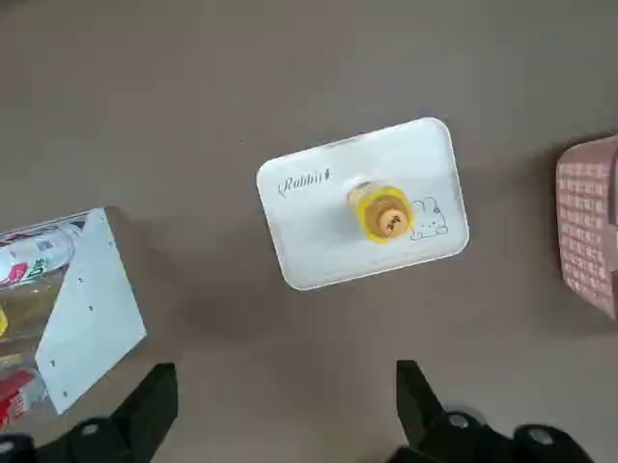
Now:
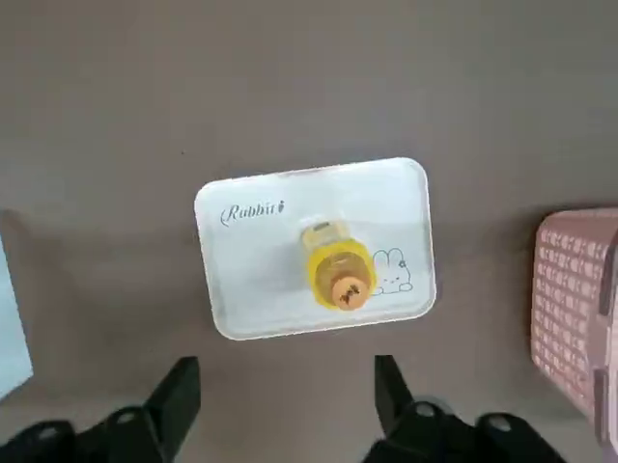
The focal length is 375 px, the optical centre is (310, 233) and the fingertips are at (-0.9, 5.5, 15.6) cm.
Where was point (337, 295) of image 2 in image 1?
[384, 225]
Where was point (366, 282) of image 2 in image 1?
[406, 214]
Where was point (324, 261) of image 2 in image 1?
[370, 205]
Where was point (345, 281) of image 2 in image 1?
[388, 213]
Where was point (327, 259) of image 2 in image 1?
[372, 202]
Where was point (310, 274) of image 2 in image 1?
[360, 218]
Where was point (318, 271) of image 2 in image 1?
[366, 214]
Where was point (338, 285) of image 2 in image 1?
[383, 218]
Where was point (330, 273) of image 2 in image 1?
[376, 212]
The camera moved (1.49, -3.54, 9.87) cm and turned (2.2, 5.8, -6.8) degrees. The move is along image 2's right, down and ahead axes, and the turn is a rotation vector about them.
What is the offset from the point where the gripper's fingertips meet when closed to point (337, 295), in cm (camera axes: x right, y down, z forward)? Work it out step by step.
In image 1: (384, 225)
Lens distortion: small
Corrected for the turn = (384, 225) rotated by (-2.2, -5.8, 6.8) degrees = (345, 246)
Disparity in y = 246 - 295 = -49 px
Pixels from centre = 246 - 233 = 13 px
Depth = (focal length × move down - pixels from centre × move ahead) / disparity = (375 × (-3.54) - 13 × 9.87) / (-49) = (-1327.5 - 128.31) / (-49) = -1455.81 / (-49) = 29.7 cm
Right of the camera = (x - centre x) × depth / focal length = (337 - 310) × 29.7 / 375 = 2.1 cm
Down from the camera = (y - centre y) × depth / focal length = (295 - 233) × 29.7 / 375 = 4.9 cm
Offset = (right, down, depth) - fingertips = (2.1, 4.9, 29.7) - (-0.9, 5.5, 15.6) = (3.0, -0.6, 14.1) cm
Would the fingertips close on that exact spot? no
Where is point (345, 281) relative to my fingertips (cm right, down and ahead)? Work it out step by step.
In image 1: (388, 213)
Lens distortion: small
Corrected for the turn = (388, 213) rotated by (-2.2, -5.8, 6.8) degrees = (350, 235)
Disparity in y = 235 - 281 = -46 px
Pixels from centre = 235 - 233 = 2 px
Depth = (focal length × move down - pixels from centre × move ahead) / disparity = (375 × (-3.54) - 2 × 9.87) / (-46) = (-1327.5 - 19.74) / (-46) = -1347.24 / (-46) = 29.3 cm
Right of the camera = (x - centre x) × depth / focal length = (345 - 310) × 29.3 / 375 = 2.7 cm
Down from the camera = (y - centre y) × depth / focal length = (281 - 233) × 29.3 / 375 = 3.8 cm
Offset = (right, down, depth) - fingertips = (2.7, 3.8, 29.3) - (-0.9, 5.5, 15.6) = (3.6, -1.7, 13.7) cm
Would the fingertips close on that exact spot? no
